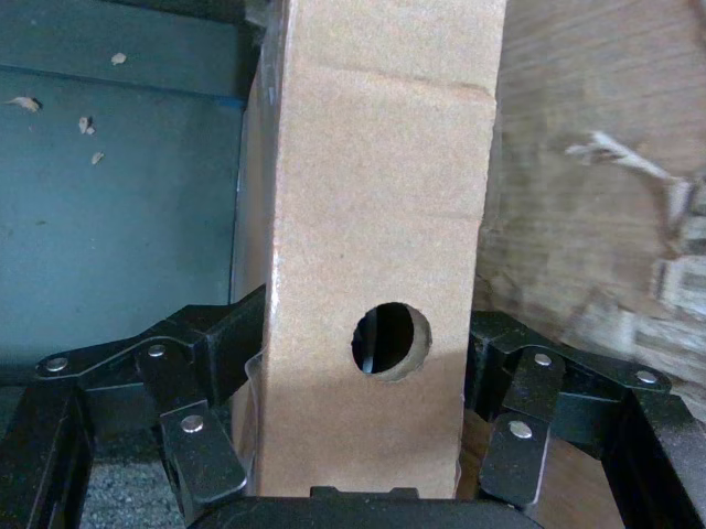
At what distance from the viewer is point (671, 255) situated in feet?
0.378

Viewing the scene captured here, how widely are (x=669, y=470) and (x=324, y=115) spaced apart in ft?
0.304

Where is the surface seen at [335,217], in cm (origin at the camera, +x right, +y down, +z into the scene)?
(-0.4, -1.1, 11.1)

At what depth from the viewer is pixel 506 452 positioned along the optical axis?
0.083 metres

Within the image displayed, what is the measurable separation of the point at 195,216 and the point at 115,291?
0.218ft

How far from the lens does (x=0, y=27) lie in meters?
0.228

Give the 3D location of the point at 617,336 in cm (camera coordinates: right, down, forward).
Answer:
(6.6, 1.8, 12.5)

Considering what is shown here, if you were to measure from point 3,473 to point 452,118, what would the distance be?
0.112 m

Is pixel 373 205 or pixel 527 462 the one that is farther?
pixel 373 205

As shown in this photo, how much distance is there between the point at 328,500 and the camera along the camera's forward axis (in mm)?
69

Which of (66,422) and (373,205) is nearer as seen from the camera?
(66,422)

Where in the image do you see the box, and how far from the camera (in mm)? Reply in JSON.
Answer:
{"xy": [372, 198], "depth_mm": 112}

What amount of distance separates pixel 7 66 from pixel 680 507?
31.0 centimetres

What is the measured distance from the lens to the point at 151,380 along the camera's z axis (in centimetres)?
9.4

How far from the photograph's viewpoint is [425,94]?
11.3 centimetres

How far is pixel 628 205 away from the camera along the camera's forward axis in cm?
12.5

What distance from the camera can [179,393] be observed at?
9.1 cm

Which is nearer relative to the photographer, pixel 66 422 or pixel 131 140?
pixel 66 422
